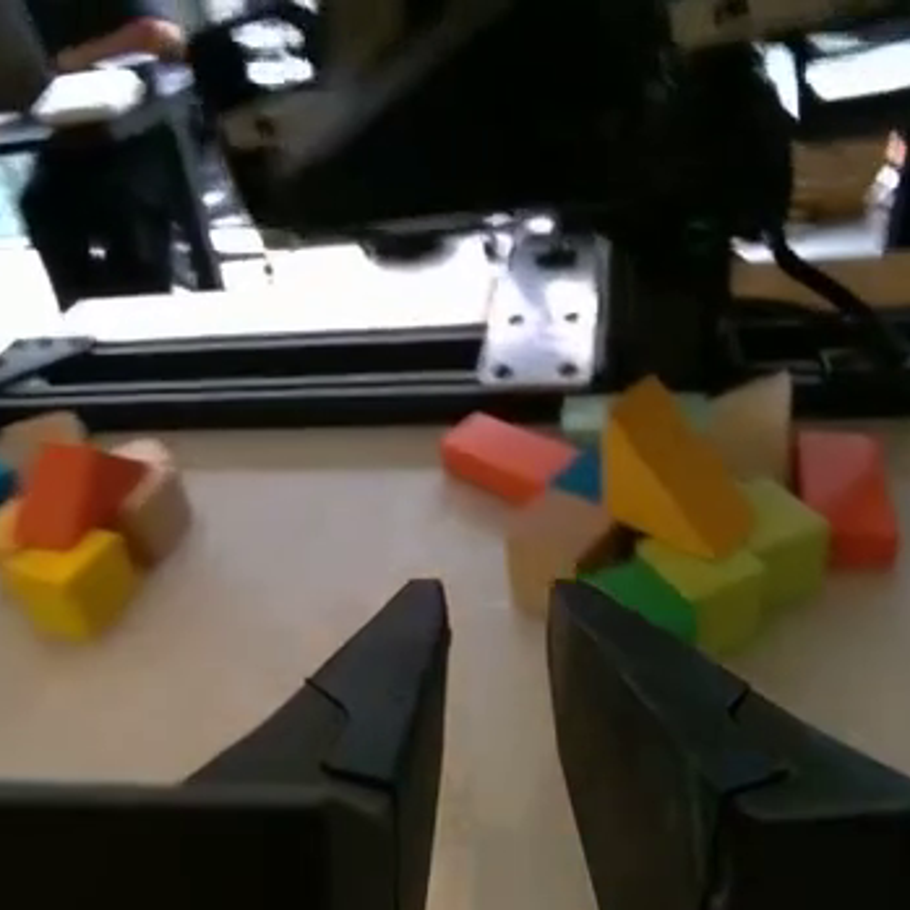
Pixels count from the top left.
open gripper how much for the yellow block at (71,585) (mm)? Roughly is fine.

44

what is distance of the yellow-green block at (791,530) to the camera
Measure in mm. Roughly is fine.

272

